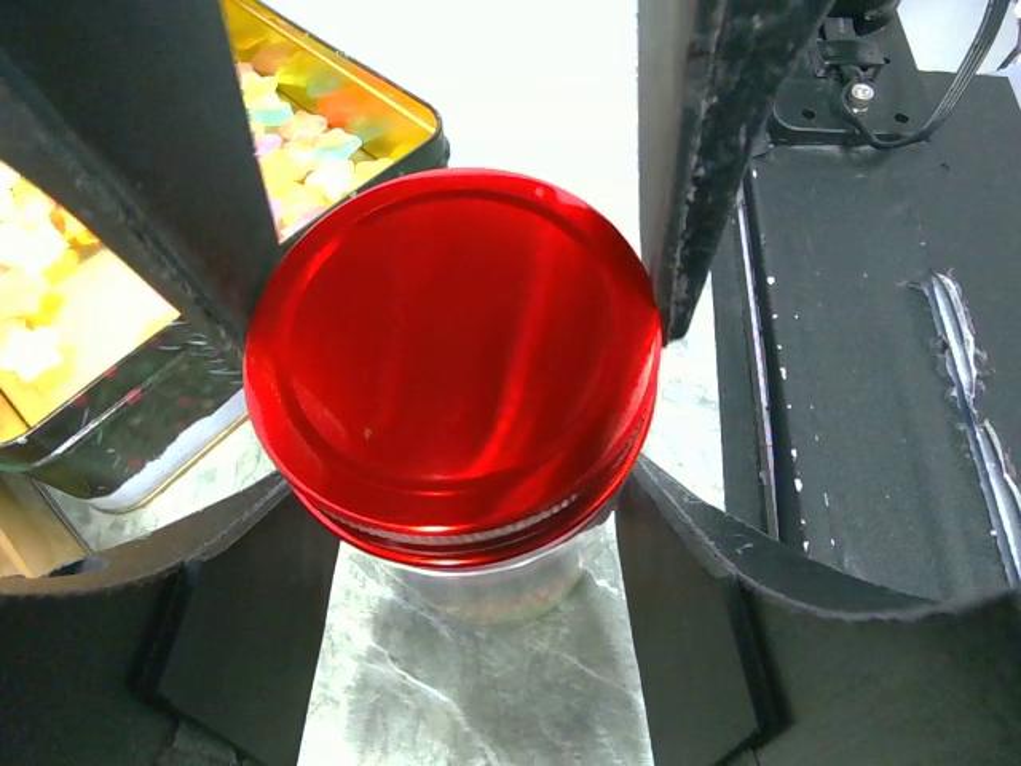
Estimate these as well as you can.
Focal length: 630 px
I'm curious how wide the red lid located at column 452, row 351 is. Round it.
6 centimetres.

